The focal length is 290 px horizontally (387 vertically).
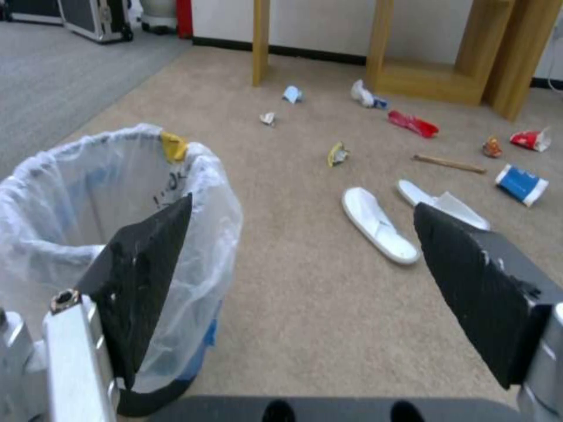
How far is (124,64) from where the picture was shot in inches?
64.24

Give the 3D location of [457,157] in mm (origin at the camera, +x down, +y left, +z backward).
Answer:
(-164, -704, -1114)

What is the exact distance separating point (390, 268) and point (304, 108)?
831 mm

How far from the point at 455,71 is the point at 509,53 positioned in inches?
10.46

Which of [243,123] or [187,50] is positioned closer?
[243,123]

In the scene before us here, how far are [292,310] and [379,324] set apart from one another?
17.9cm

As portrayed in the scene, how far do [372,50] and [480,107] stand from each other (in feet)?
2.134

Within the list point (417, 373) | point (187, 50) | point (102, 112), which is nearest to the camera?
point (417, 373)

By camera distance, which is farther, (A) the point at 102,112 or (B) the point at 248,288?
(A) the point at 102,112

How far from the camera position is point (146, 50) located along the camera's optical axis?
1882 millimetres

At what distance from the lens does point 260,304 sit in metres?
0.593

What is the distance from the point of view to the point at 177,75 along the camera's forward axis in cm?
156.6

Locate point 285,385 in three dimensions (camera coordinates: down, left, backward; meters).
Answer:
(0.223, -0.009, -0.486)

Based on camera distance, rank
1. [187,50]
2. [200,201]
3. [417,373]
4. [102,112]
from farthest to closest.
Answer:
[187,50]
[102,112]
[417,373]
[200,201]

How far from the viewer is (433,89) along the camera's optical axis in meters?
1.557

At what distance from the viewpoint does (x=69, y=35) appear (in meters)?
2.005

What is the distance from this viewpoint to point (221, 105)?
4.293 ft

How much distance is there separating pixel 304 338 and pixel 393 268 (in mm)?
281

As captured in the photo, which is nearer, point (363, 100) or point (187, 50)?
point (363, 100)

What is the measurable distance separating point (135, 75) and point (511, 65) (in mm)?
1971

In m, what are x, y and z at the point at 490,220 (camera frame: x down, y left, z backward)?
(0.019, -0.635, -0.842)

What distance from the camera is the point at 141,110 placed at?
1.217 meters

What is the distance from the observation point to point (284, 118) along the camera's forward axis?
4.142 ft
